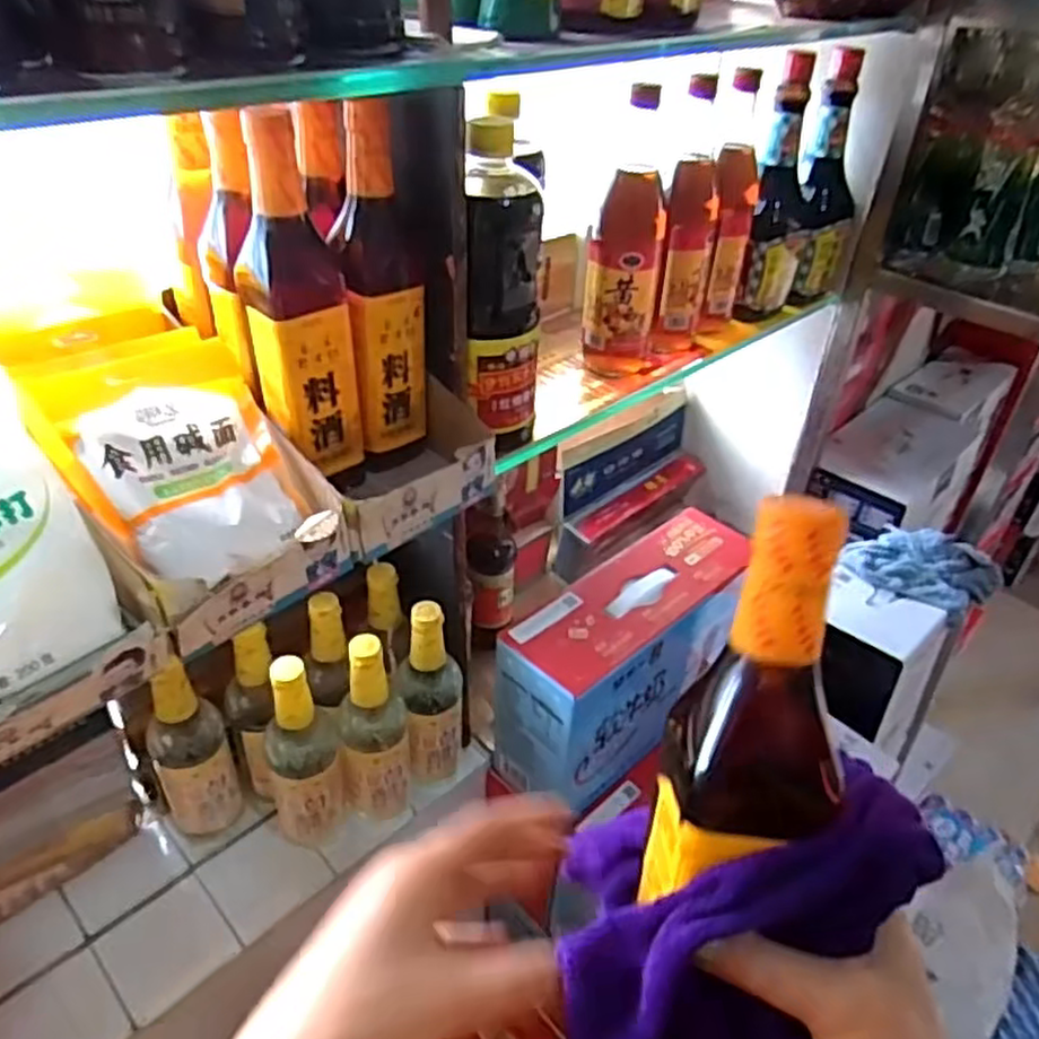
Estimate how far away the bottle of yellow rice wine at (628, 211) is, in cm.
73.6
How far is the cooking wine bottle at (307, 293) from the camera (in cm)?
54.6
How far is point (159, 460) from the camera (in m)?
0.496
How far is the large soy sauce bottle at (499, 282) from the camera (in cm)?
60.5
